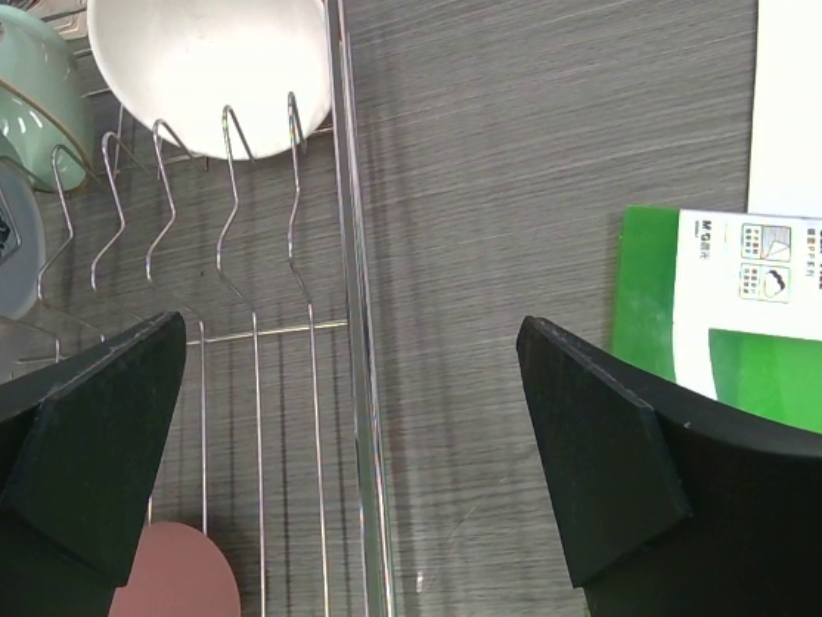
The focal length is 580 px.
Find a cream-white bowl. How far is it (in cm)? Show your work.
Location: (207, 18)
Edge pixels: (90, 38), (326, 38)
Apparent span = 326 - 90 = 236 px
Actual span ≈ 10.8 cm
Distance = focal length * actual span / apparent span = 580 * 10.8 / 236 = 26.5 cm
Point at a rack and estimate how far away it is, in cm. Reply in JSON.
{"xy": [359, 328], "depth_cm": 19.6}
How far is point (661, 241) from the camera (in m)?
0.26
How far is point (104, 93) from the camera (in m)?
0.40
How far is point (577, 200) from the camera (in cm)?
29.3
